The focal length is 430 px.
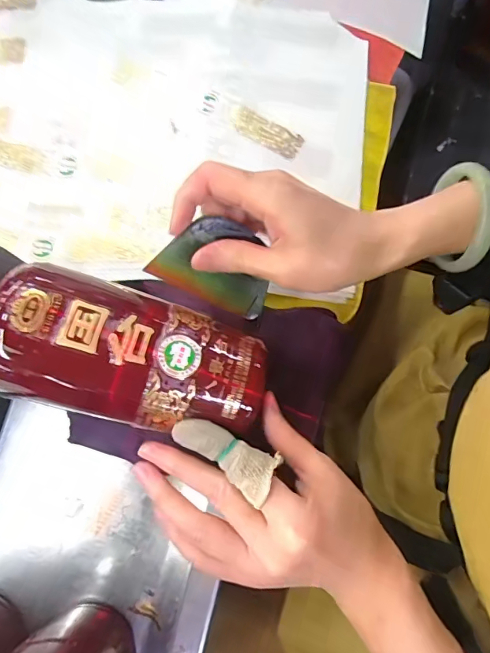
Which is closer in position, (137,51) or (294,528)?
(294,528)

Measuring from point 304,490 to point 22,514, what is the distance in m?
0.229

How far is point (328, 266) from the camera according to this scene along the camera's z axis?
27.2 cm

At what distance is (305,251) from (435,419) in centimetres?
20.8

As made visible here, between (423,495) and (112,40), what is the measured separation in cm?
49.6

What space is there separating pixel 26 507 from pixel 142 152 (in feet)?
1.036

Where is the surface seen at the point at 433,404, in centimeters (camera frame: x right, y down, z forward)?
(16.5, 6.8, 37.9)

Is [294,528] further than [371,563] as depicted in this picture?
No

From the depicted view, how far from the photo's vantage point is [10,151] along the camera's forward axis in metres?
0.392

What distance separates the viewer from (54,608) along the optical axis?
326 mm

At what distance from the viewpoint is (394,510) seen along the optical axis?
1.190ft

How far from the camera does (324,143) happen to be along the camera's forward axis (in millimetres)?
382

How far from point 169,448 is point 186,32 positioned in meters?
0.385

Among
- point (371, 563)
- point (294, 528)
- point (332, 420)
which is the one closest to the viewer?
point (294, 528)

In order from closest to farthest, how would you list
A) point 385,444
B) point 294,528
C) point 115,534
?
point 294,528, point 115,534, point 385,444

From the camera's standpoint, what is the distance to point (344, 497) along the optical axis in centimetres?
27.1

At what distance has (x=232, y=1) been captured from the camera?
0.426 meters

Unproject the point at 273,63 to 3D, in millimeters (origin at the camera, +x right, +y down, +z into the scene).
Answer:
(27, -247, 407)

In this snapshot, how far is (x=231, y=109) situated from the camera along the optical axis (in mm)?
396

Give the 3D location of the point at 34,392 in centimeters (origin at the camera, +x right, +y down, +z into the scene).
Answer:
(-12.2, 3.8, 25.0)

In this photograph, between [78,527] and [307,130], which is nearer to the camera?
[78,527]

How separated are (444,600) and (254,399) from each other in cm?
21.6

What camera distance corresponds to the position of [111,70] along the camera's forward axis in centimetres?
40.3
